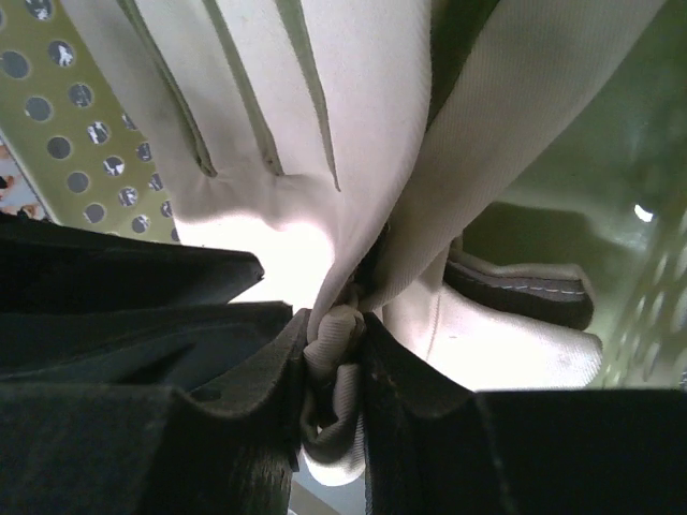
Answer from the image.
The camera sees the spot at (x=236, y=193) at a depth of 15.2 centimetres.
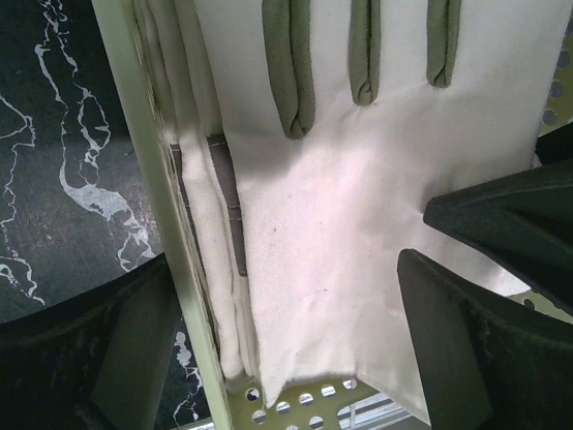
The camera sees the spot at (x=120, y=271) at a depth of 21.1 centimetres.
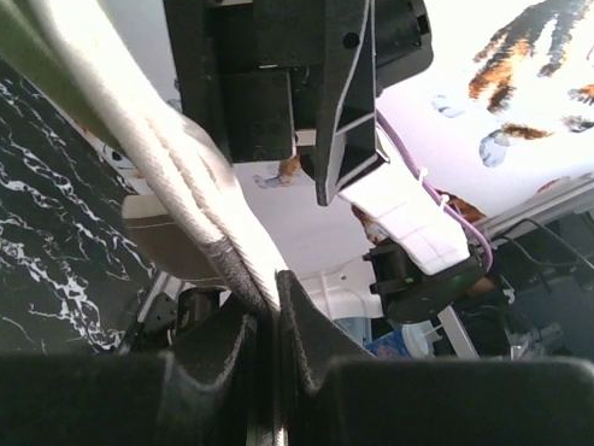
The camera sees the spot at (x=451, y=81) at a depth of 70.8 centimetres.
